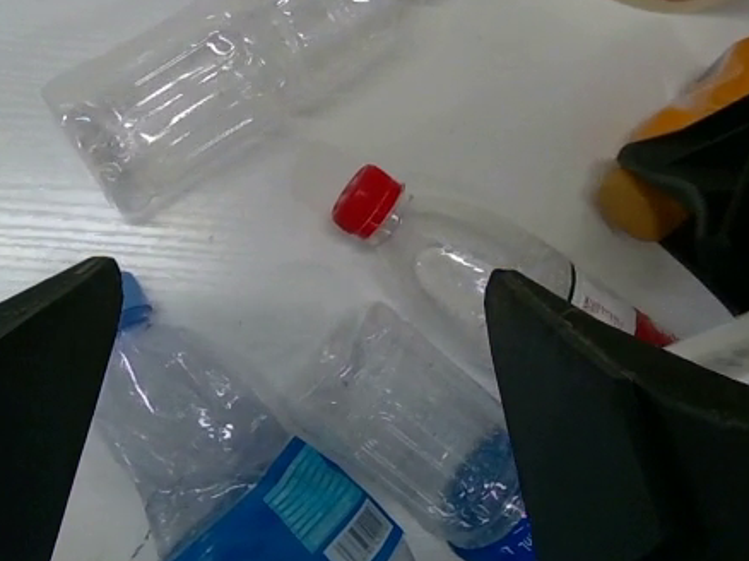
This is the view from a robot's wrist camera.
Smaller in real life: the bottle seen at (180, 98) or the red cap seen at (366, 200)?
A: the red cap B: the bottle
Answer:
A
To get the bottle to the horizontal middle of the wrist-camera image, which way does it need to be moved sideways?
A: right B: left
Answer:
A
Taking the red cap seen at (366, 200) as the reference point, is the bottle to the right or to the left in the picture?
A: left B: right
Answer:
A
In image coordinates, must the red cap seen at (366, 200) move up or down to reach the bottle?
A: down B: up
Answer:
B
